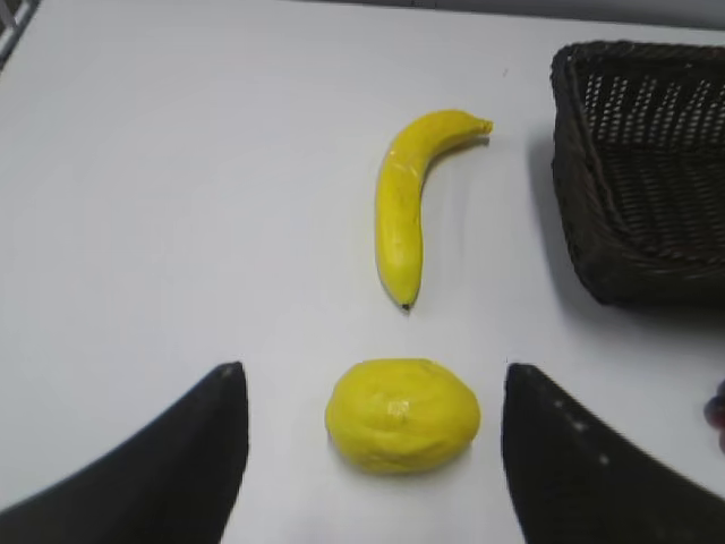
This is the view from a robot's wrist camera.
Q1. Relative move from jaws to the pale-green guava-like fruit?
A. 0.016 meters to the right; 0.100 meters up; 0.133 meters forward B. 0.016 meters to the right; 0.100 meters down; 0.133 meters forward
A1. B.

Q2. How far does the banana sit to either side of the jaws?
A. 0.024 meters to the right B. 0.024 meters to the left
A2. A.

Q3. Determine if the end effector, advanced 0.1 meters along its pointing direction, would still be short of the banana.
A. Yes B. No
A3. A.

